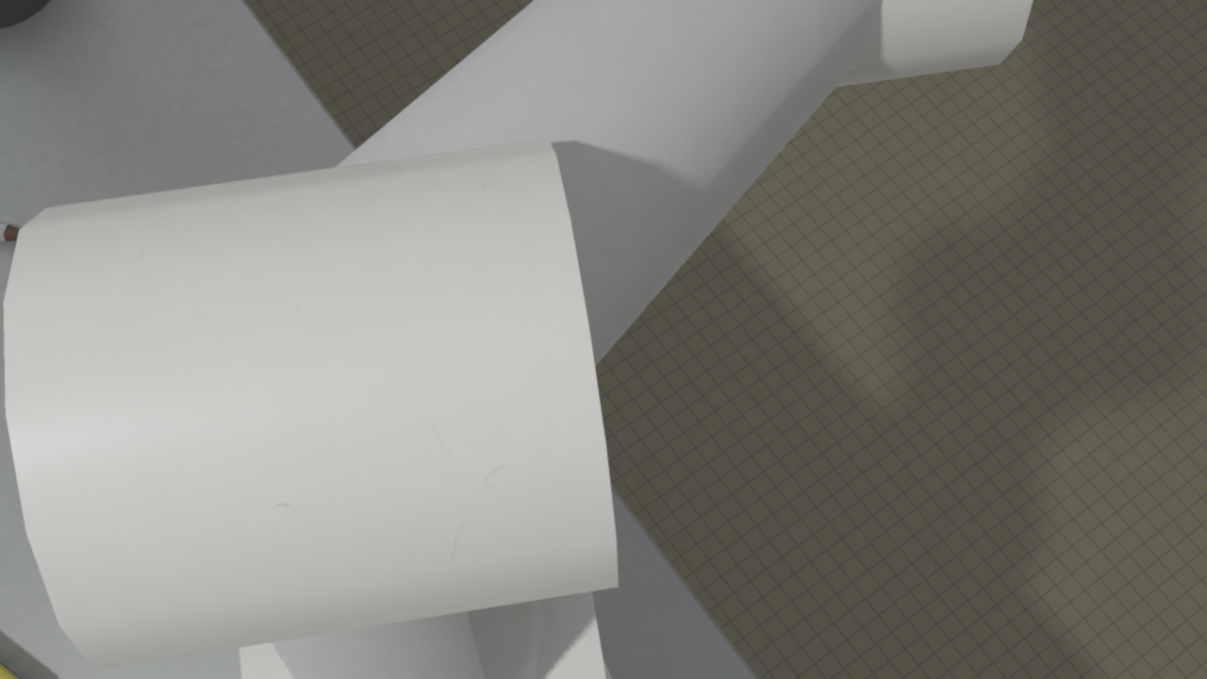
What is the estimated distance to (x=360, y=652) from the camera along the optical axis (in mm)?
382

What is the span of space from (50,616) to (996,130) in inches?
47.48

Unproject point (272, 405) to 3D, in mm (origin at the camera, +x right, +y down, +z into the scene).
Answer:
(-65, 13, 297)

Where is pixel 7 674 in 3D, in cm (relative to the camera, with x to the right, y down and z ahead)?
(-27.0, 15.2, 68.3)

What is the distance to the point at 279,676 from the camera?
48.2cm

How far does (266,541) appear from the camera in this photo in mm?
304

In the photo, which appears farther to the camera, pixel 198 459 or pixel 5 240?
pixel 5 240

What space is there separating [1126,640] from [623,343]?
0.564 meters

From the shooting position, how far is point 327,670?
1.312ft

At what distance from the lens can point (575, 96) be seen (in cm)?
37.1

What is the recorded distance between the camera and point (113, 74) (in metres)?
0.835

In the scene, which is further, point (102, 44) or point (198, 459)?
point (102, 44)

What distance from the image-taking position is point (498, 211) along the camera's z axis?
314 mm

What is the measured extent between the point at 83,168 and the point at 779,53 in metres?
0.514

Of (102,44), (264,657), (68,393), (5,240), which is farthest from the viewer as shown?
(102,44)

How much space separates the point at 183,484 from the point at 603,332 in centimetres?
11.4

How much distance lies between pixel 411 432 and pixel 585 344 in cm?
3.9

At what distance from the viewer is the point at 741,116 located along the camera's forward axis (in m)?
0.405

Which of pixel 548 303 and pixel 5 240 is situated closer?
pixel 548 303

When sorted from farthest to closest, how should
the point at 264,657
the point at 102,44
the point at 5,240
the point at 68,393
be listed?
the point at 102,44 → the point at 5,240 → the point at 264,657 → the point at 68,393

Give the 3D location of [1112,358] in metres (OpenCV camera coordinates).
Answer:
(0.520, 0.020, 1.540)

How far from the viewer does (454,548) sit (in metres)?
0.311

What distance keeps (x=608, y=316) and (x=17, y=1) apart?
59.3cm
